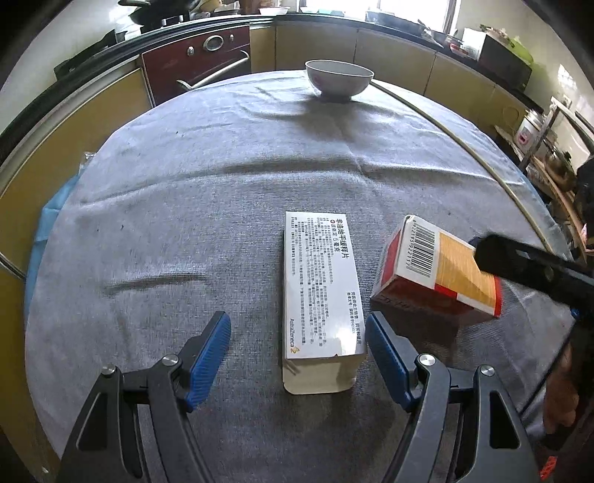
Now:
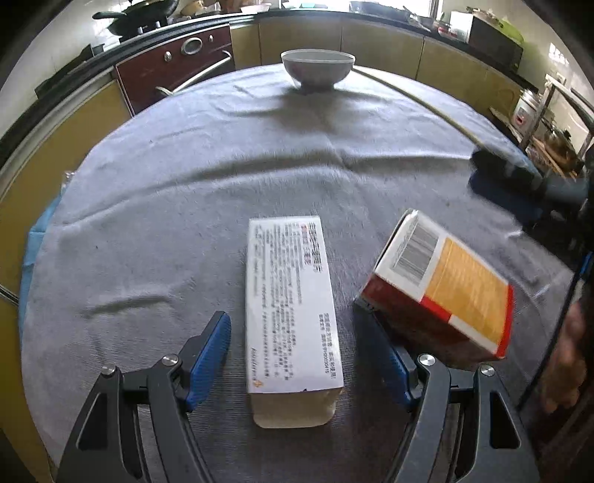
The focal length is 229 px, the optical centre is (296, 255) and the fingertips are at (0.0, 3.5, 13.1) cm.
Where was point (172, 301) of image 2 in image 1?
[206, 279]
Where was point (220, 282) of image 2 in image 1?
[255, 264]
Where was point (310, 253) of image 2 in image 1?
[339, 243]
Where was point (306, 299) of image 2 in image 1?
[336, 279]
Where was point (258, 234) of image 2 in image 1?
[294, 224]
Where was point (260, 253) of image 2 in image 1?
[296, 240]
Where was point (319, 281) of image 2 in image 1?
[346, 266]
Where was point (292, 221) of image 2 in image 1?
[323, 216]
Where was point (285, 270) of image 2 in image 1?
[319, 255]
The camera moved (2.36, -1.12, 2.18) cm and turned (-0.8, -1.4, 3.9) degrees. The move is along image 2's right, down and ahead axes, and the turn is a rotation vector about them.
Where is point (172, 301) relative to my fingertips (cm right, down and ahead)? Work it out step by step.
Match in image 1: (206, 279)
Lens distortion: too large to triangulate
Depth by eye ≈ 13.2 cm
Right of the camera ≈ -8.2 cm
Down from the camera ≈ 3.0 cm
Offset = (right, down, depth) − fingertips = (-8.2, 3.0, 13.2) − (0.0, 3.5, 13.1) = (-8.2, -0.5, 0.1) cm
Between the fingers? no
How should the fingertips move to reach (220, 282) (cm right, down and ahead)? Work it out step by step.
Match in image 1: (255, 264)
Lens distortion: too large to triangulate
Depth by eye ≈ 13.8 cm
Right of the camera ≈ -4.8 cm
Down from the camera ≈ 1.7 cm
Offset = (right, down, depth) − fingertips = (-4.8, 1.7, 13.8) − (0.0, 3.5, 13.1) = (-4.8, -1.8, 0.7) cm
Between the fingers? maybe
